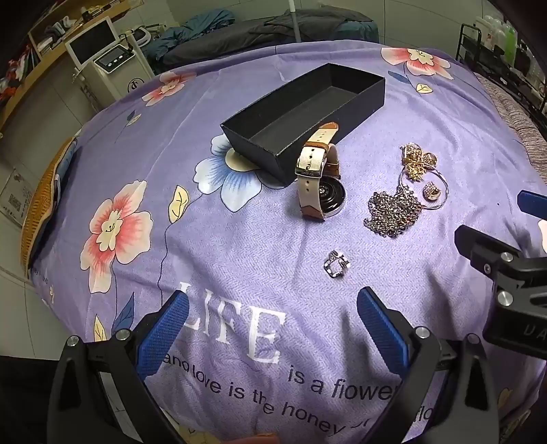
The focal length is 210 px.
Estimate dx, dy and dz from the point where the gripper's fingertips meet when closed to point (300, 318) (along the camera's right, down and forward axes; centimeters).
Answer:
(1.9, 2.6, 0.4)

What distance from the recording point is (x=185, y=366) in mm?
134

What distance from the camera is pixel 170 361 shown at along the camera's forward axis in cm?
13.7

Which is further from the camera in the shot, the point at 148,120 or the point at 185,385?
the point at 148,120

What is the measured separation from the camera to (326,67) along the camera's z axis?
0.756 feet

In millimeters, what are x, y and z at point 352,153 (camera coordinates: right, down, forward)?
(83, -81, 197)

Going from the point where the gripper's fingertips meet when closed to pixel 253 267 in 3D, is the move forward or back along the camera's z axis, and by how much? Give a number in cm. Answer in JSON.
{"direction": "forward", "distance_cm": 3.1}

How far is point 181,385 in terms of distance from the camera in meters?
0.126

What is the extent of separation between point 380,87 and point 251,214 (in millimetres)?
223

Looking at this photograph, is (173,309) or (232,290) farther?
(232,290)

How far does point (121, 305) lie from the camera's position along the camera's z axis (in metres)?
0.168

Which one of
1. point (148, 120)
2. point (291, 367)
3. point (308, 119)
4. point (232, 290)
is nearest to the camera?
point (291, 367)

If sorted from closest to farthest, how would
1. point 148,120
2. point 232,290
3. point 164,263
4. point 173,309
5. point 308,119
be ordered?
point 173,309 → point 232,290 → point 164,263 → point 308,119 → point 148,120

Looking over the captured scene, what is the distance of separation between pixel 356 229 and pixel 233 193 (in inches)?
4.83

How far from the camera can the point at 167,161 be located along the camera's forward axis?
26.2 cm

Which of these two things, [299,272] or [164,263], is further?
[164,263]

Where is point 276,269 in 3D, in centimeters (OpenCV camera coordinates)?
(0.2, 3.0, 15.8)

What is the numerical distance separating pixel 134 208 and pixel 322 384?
0.908 feet

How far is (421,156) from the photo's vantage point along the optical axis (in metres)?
0.161

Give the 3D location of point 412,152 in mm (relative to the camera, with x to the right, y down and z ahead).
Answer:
(139, -78, 165)

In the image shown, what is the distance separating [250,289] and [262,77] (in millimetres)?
382

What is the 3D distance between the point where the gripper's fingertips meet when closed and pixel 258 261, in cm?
3.6

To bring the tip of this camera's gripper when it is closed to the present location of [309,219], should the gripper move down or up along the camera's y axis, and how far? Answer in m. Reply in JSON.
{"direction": "up", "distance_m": 0.044}

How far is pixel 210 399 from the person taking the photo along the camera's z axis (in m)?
0.118

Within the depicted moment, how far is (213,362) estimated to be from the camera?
0.432ft

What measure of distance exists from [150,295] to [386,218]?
221 mm
